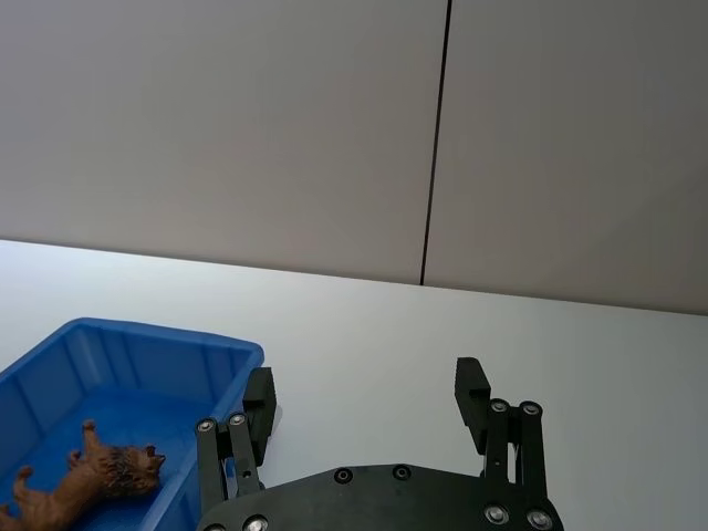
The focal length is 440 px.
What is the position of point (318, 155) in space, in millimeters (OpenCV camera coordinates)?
(-41, -133, 524)

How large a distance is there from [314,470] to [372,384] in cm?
10.5

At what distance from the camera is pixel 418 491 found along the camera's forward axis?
0.110 metres

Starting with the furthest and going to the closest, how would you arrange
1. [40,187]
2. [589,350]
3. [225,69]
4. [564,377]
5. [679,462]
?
[40,187], [225,69], [589,350], [564,377], [679,462]

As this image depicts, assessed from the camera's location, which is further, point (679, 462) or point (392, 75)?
point (392, 75)

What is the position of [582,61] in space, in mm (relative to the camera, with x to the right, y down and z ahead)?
(229, -203, 428)

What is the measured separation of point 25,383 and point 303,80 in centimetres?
38.9

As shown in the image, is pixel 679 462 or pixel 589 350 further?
pixel 589 350

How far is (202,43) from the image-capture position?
487mm

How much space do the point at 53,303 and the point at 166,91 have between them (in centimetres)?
29.0

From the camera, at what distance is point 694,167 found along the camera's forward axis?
1.486ft

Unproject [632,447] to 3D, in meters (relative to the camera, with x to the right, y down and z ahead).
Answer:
(0.230, 0.149, 0.353)

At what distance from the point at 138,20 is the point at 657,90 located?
55.6cm

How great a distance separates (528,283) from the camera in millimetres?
552

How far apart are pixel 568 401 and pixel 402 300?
213mm

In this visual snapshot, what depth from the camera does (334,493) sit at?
4.37 inches

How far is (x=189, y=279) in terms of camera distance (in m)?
0.574

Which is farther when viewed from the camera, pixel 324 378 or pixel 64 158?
pixel 64 158

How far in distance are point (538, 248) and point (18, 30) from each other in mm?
675

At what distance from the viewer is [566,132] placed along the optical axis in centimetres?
46.1

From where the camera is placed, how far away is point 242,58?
0.487 meters

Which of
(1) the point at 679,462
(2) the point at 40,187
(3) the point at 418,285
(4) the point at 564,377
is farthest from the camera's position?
(2) the point at 40,187

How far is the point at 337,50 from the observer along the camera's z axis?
466 mm
